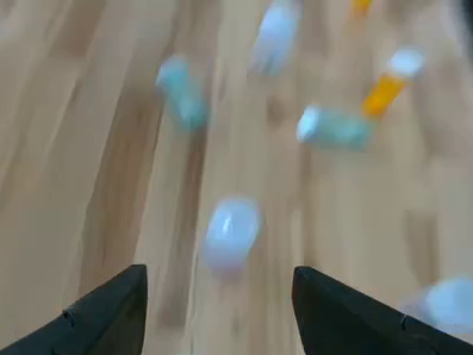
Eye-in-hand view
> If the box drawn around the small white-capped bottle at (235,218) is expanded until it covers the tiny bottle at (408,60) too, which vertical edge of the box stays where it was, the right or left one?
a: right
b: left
b: left
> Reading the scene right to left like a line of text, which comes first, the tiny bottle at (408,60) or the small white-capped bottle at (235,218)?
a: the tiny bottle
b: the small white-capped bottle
a: the tiny bottle
